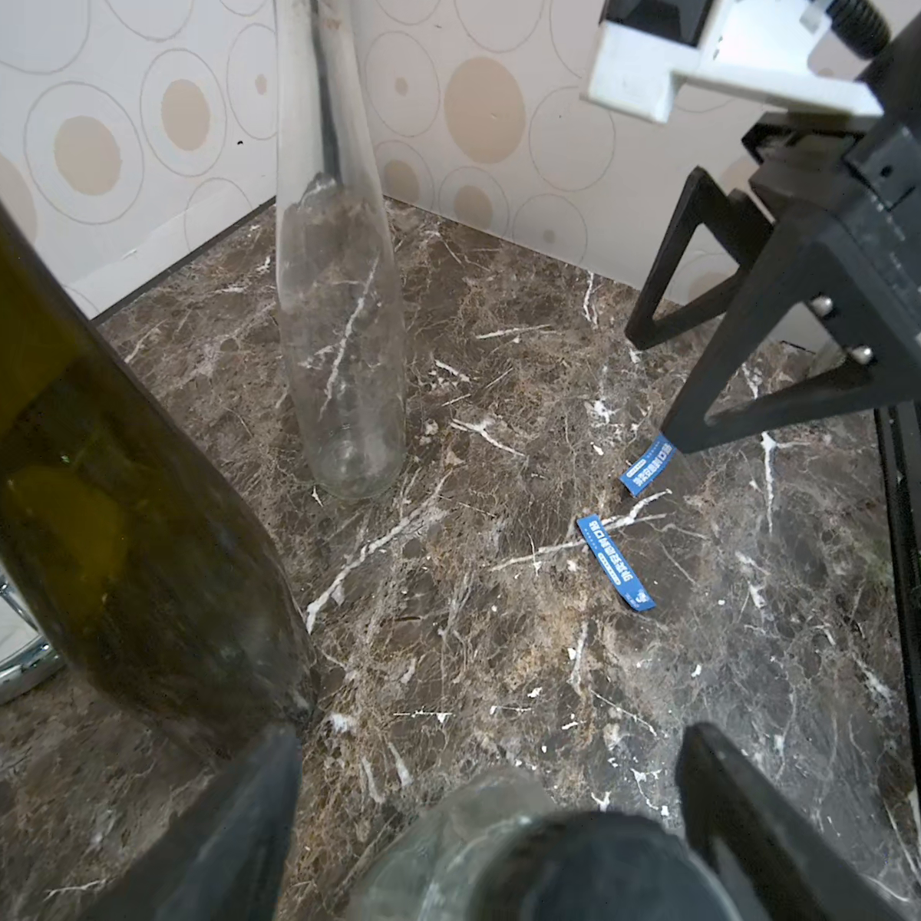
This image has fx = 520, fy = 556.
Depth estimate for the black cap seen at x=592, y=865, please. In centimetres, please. Roughly 5.3 centimetres.
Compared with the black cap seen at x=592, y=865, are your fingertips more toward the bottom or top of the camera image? Top.
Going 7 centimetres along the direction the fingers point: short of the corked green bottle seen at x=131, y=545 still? No.
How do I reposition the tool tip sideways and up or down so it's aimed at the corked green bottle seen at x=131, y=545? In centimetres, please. 9.5 centimetres left, then 0.6 centimetres up.
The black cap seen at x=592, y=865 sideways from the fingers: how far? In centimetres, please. 1.1 centimetres right.
